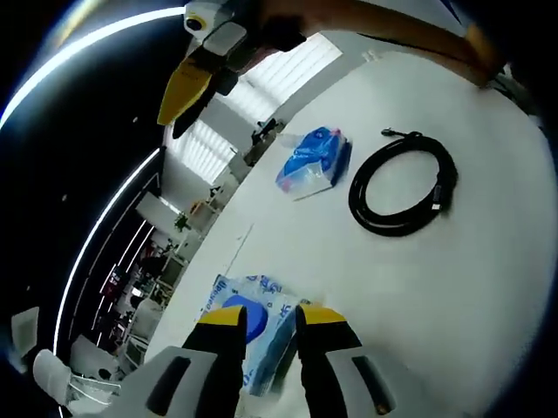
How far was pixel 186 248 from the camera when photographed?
2.629 metres

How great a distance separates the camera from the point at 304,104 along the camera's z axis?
6.289ft

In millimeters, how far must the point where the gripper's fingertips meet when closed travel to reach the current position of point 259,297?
95

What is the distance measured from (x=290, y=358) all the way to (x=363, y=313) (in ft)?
0.264

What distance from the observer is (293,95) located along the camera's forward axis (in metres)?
1.863

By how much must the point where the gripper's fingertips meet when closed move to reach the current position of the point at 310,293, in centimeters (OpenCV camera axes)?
(4.0, 2.6, 5.5)

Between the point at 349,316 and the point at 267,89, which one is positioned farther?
the point at 267,89

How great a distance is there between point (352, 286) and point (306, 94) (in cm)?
228.5

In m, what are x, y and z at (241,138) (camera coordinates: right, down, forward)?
(-0.543, -1.327, 2.724)

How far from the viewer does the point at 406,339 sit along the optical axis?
7.9 centimetres

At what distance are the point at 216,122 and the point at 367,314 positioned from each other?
3181mm

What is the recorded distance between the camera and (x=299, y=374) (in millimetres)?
120

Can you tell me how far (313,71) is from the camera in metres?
1.531

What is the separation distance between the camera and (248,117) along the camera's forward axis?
2.357 m

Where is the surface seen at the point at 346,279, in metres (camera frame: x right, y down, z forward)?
(0.066, 0.055, 0.156)

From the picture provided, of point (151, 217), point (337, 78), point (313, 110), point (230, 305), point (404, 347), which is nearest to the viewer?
point (404, 347)

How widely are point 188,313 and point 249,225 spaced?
0.310m

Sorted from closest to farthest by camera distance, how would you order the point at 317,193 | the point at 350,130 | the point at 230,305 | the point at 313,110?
the point at 230,305
the point at 317,193
the point at 350,130
the point at 313,110

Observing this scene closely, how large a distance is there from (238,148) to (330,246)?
307.3 cm

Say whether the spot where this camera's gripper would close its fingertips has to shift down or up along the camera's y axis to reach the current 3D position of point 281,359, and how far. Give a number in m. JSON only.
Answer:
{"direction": "down", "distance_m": 0.083}

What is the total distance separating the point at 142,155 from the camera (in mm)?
3138

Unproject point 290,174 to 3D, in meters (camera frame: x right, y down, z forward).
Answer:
(0.027, -0.080, 0.313)

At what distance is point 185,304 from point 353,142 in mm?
653

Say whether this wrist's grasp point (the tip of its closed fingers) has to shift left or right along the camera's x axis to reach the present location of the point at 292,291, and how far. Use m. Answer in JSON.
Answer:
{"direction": "right", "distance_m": 0.023}

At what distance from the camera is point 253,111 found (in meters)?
2.250

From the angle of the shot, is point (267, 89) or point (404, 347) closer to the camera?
point (404, 347)
